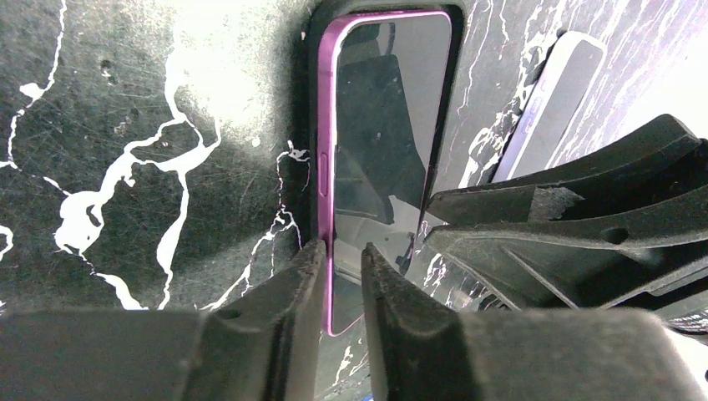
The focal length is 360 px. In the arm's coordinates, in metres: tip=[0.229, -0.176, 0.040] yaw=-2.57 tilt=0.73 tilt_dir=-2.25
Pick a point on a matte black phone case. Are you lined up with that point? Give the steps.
Matte black phone case: pixel (314, 100)
Spot straight below the gripper: (311, 221)
Offset right in the image ≈ 0.004 m
Offset up in the image ≈ 0.056 m
Image right, in the arm's axes = (cos(yaw), sin(yaw)) = (cos(-2.57), sin(-2.57)) = (-0.841, -0.541)
Image up, in the arm's axes = (-sin(yaw), cos(yaw)) = (0.541, -0.841)
Move = offset right · image right + offset up · image up = 0.004 · (-0.841, -0.541) + 0.056 · (0.541, -0.841) = (0.027, -0.049) m
Goal = tip + move = (0.229, -0.176) + (0.027, -0.049) = (0.256, -0.225) m
Length of the move = √(0.027² + (-0.049)²) = 0.056 m
Lined up (within 0.02 m)? 0.056 ≥ 0.02, so no
